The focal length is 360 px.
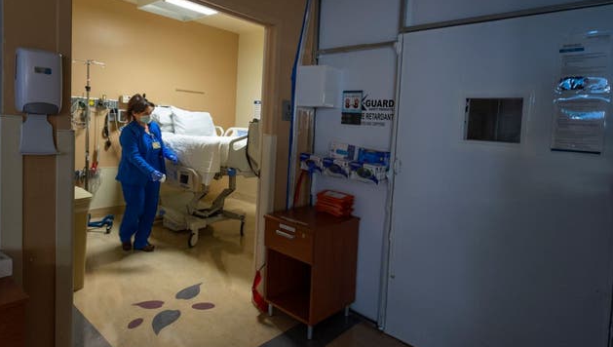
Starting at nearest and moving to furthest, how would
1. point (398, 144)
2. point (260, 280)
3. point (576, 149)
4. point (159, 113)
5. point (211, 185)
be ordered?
point (576, 149) < point (398, 144) < point (260, 280) < point (159, 113) < point (211, 185)

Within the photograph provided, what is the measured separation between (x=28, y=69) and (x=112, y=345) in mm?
1671

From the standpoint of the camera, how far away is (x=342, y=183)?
2818 mm

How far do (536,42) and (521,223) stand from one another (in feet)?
3.19

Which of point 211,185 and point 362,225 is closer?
point 362,225

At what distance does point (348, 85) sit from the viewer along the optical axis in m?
2.73

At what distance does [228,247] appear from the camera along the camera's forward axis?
4.12 m

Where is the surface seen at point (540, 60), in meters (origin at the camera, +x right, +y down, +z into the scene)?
(1.22, -0.59, 1.79)

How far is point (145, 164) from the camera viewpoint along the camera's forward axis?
3.46 meters

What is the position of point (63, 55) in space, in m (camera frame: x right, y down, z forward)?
(-1.12, -0.55, 1.75)

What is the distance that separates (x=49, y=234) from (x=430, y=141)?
6.92 ft

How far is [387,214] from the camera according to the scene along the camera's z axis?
2.52 meters

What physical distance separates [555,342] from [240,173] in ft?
9.90

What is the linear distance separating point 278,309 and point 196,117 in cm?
317

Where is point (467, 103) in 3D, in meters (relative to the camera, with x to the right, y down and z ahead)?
(0.96, -0.42, 2.09)

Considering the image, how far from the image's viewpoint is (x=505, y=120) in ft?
6.47

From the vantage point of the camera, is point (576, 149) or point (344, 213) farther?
point (344, 213)

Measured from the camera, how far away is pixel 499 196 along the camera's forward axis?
6.54ft

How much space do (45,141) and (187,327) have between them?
4.95 ft

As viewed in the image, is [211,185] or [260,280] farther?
[211,185]

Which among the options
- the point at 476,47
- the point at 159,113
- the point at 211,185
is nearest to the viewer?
the point at 476,47

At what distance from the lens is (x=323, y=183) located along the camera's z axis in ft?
9.76

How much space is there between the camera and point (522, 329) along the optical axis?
76.2 inches
